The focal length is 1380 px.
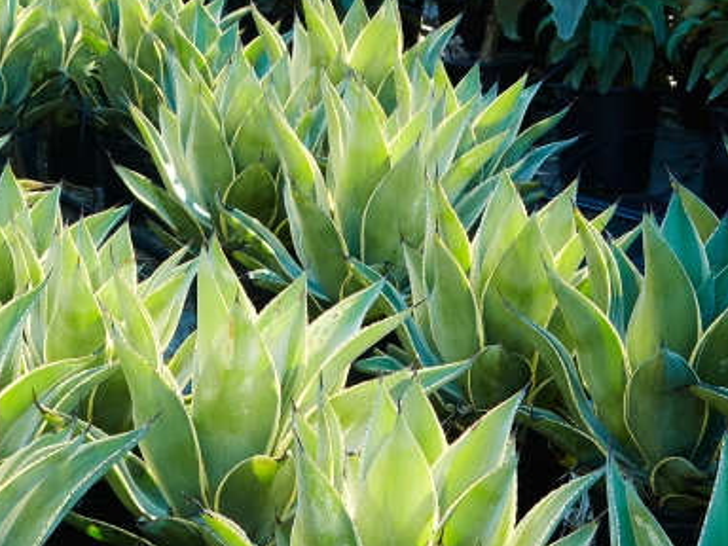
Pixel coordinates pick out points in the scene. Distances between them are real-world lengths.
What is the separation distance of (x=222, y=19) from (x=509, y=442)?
86.9 inches

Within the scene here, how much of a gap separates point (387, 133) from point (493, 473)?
49.9 inches

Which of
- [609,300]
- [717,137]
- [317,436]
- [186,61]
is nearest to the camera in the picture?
[317,436]

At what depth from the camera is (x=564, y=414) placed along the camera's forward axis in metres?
2.19

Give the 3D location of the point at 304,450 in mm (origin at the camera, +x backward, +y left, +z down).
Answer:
(-1454, 63, 187)

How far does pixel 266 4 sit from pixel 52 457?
3.75 meters

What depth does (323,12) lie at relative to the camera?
3.36 metres

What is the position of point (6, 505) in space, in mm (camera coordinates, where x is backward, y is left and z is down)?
(-1541, 405, 264)

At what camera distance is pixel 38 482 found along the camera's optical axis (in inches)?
60.7

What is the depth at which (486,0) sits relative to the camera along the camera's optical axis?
199 inches

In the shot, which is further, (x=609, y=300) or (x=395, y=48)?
(x=395, y=48)

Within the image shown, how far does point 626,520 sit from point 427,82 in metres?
1.57

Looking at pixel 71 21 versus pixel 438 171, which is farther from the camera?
pixel 71 21

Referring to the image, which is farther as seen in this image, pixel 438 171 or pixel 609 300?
pixel 438 171

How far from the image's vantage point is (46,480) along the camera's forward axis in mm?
1547

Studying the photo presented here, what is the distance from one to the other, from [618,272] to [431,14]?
4155mm

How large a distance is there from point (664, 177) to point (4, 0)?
2.50 meters

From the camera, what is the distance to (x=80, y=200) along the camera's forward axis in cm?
406

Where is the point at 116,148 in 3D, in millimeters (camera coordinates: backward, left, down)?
(-3648, 656, -330)

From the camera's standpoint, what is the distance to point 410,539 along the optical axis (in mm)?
1558

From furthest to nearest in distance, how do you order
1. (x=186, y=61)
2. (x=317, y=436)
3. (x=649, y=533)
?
(x=186, y=61)
(x=317, y=436)
(x=649, y=533)

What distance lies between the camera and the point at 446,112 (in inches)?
115

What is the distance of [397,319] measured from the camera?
191cm
